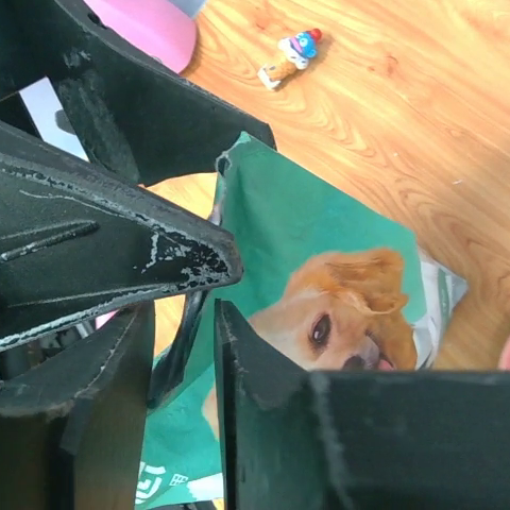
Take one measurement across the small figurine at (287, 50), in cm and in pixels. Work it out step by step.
Physical size ~ 4.1 cm
Opposite edges: (280, 40), (300, 70)
Apparent size = sqrt((300 - 280)**2 + (70 - 40)**2) = 36 px
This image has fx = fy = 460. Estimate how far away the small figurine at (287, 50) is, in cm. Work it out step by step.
Distance = focal length * physical size / apparent size = 460 * 4.1 / 36 = 52.4 cm
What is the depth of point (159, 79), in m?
0.162
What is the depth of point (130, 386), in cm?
10.8
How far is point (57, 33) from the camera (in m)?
0.162
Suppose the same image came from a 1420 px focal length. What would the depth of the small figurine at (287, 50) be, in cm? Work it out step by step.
Distance = focal length * physical size / apparent size = 1420 * 4.1 / 36 = 161.7 cm
